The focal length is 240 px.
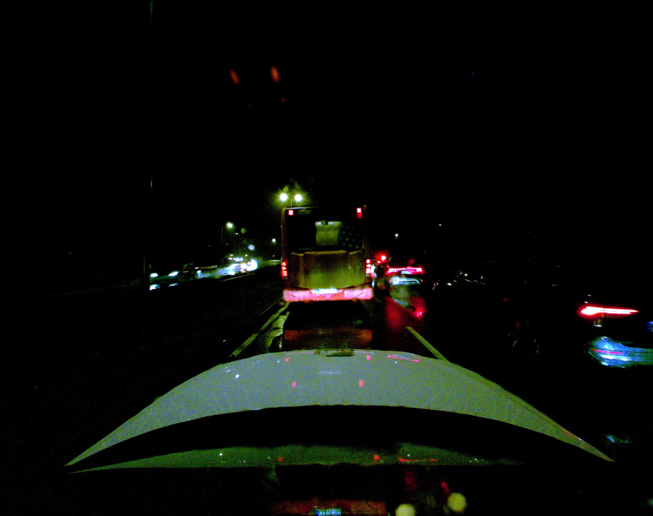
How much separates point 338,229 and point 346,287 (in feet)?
5.16

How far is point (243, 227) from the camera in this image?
66.0 metres

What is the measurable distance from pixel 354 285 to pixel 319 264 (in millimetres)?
1115

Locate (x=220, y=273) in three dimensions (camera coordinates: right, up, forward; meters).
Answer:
(-4.27, -0.67, 9.45)

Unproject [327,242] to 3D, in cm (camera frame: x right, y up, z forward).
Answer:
(-8, 37, 665)

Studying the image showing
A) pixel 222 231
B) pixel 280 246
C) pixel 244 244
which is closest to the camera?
pixel 280 246

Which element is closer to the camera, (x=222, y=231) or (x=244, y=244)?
(x=222, y=231)

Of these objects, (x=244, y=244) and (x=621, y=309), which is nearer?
(x=621, y=309)

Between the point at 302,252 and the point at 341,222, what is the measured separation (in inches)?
57.0

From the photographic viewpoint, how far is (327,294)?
21.8 ft

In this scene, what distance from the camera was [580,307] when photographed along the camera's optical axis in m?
2.87

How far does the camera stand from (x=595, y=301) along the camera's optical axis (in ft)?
9.34

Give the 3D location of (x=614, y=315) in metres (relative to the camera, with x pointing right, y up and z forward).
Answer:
(3.21, -0.66, 2.76)

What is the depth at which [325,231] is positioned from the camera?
21.8 feet

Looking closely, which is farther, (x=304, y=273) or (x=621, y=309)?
(x=304, y=273)

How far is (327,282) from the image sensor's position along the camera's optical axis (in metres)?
6.64

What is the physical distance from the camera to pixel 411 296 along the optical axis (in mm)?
9378

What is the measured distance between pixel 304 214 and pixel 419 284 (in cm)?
695

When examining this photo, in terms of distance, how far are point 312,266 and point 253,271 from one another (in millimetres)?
7574

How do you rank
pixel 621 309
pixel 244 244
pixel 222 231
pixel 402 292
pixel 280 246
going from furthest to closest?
1. pixel 244 244
2. pixel 222 231
3. pixel 402 292
4. pixel 280 246
5. pixel 621 309

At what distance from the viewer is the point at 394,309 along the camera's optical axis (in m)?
7.16

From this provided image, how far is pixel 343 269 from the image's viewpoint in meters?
6.64

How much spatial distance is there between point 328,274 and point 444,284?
2.98 m
